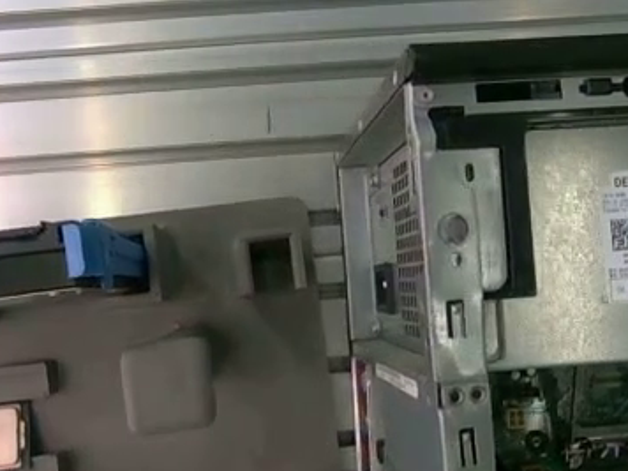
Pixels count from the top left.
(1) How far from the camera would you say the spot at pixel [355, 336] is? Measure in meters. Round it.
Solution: The camera is separated from the spot at pixel [355, 336] by 0.37 m.
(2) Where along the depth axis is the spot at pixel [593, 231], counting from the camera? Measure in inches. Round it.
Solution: The spot at pixel [593, 231] lies at roughly 9 in from the camera.
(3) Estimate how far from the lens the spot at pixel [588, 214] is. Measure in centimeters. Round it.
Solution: The z-distance from the camera to the spot at pixel [588, 214] is 23 cm.
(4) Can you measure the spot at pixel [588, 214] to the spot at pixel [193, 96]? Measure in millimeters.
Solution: The segment joining the spot at pixel [588, 214] and the spot at pixel [193, 96] has a length of 226 mm.
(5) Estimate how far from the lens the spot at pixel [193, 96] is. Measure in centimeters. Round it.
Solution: From where the picture was taken, the spot at pixel [193, 96] is about 38 cm away.
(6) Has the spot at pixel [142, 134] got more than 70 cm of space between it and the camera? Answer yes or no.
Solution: No.
